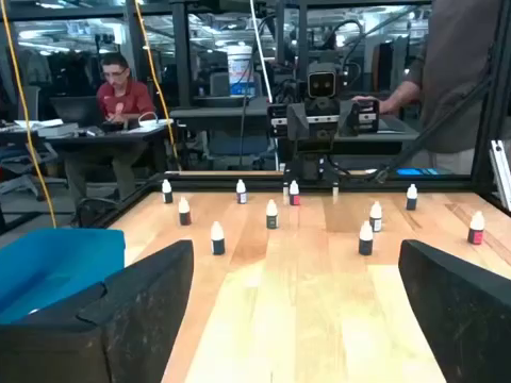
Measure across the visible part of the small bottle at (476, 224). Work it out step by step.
Physical size ≈ 5.0 cm
Edge pixels: (474, 244), (478, 211)
Size in pixels = √((478 - 474)² + (244 - 211)²) = 33 px
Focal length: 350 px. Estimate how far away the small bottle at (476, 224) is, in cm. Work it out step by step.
Distance = focal length · physical size / size in pixels = 350 · 5.0 / 33 = 53.0 cm
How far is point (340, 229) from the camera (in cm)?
57.5
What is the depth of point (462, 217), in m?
0.606
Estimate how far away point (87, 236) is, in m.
0.443
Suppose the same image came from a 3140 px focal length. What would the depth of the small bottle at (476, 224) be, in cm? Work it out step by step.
Distance = focal length · physical size / size in pixels = 3140 · 5.0 / 33 = 475.8 cm
